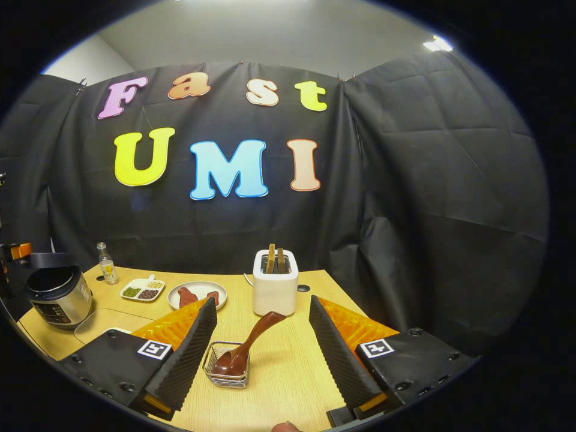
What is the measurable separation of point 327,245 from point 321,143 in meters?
0.66

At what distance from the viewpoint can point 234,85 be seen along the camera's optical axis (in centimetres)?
83.4

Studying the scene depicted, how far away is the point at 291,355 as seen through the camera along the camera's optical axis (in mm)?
324

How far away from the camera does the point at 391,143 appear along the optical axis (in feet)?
2.64

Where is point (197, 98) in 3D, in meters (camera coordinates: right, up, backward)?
(-0.458, 0.729, -0.767)

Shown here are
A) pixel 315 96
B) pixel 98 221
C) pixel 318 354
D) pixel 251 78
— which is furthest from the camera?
pixel 315 96

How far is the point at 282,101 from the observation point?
3.083 ft

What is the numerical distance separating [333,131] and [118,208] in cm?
128.4

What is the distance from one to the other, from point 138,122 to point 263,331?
1.14m

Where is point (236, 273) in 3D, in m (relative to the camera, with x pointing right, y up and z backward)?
(-0.264, -0.340, -0.937)

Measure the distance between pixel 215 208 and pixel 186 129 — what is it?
1.595 ft

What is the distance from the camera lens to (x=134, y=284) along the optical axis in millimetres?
515

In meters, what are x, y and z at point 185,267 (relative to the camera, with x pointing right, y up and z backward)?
(-0.509, -0.294, -0.835)

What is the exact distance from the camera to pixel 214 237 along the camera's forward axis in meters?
0.88

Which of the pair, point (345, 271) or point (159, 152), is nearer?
point (159, 152)

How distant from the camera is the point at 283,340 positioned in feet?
1.25

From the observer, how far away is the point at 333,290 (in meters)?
0.63

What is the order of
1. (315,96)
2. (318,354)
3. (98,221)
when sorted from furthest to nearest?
(315,96), (98,221), (318,354)

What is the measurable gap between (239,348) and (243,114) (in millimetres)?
1077

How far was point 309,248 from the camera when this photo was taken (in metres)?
1.06

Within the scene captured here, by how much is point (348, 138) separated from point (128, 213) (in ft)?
4.24

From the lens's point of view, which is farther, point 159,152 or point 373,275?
point 373,275

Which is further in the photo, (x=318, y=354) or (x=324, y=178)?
(x=324, y=178)
